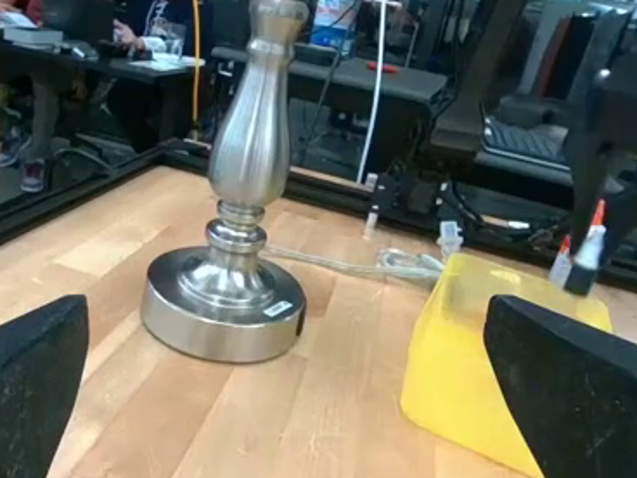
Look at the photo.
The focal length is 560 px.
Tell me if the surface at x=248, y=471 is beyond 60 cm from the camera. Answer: no
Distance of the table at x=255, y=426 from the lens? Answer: Approximately 35.6 cm.
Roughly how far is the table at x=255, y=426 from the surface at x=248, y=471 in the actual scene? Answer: Around 3.9 cm, point to point.
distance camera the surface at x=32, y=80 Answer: The surface at x=32, y=80 sits about 230.2 cm away.
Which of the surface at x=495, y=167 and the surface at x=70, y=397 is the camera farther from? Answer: The surface at x=495, y=167 sits farther back.
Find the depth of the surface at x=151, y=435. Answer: Maybe 32.3 cm.
